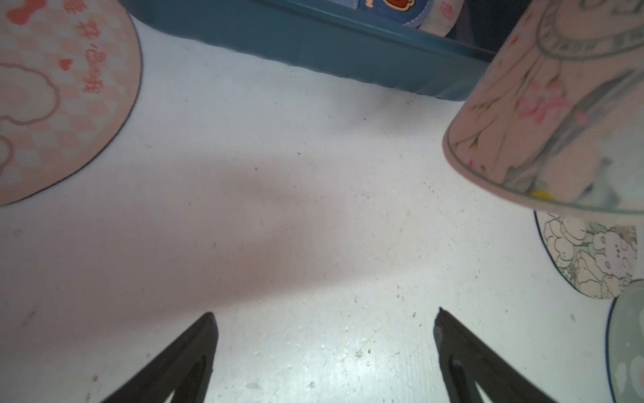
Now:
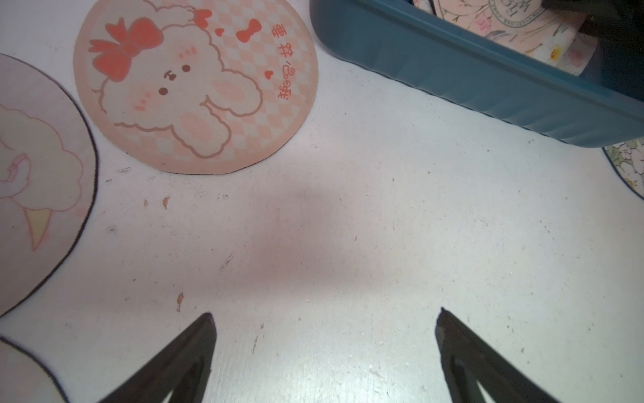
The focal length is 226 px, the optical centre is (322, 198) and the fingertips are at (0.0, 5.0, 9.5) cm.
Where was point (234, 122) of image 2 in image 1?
[17, 133]
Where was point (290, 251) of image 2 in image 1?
[126, 279]
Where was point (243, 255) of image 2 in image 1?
[56, 299]
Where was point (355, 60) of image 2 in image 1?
[190, 36]
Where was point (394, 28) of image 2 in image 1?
out of view
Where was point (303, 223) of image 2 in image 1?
[141, 242]
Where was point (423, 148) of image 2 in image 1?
[290, 127]
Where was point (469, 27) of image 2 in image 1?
out of view
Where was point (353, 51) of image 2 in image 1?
[179, 28]
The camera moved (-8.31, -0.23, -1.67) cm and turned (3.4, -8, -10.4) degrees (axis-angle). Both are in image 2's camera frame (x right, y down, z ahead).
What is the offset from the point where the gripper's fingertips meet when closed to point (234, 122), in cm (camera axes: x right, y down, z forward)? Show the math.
Match in image 1: (17, 133)
Lens distortion: small
Without the rotation = (17, 133) rotated by (-3.4, 8, 10.4) degrees = (109, 113)
Parallax in x = 109 - 234 = -125 px
Pixels from centre = 109 - 322 = -213 px
Depth = (focal length * move right - pixels from centre * move ahead) / parallax = (226 * (-8.31) - (-213) * (-1.67)) / (-125) = (-1878.06 - 355.71) / (-125) = -2233.77 / (-125) = 17.9 cm
Right of the camera ~ -7.0 cm
Down from the camera ~ -5.6 cm
From the fingertips = (right, down, depth) - fingertips = (-7.0, -5.6, 17.9) - (0.0, 5.0, 9.5) = (-7.0, -10.6, 8.4) cm
Would closing now pinch that exact spot? no
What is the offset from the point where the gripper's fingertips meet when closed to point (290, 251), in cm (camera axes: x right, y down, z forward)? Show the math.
Match in image 1: (126, 279)
Lens distortion: small
Without the rotation = (126, 279) rotated by (-3.4, 8, 10.4) degrees = (162, 254)
Parallax in x = 162 - 290 = -128 px
Pixels from centre = 162 - 322 = -160 px
Depth = (focal length * move right - pixels from centre * move ahead) / parallax = (226 * (-8.31) - (-160) * (-1.67)) / (-128) = (-1878.06 - 267.2) / (-128) = -2145.26 / (-128) = 16.8 cm
Right of the camera ~ -2.4 cm
Down from the camera ~ 3.7 cm
From the fingertips = (right, down, depth) - fingertips = (-2.4, 3.7, 16.8) - (0.0, 5.0, 9.5) = (-2.4, -1.3, 7.3) cm
Would closing now pinch that exact spot? no
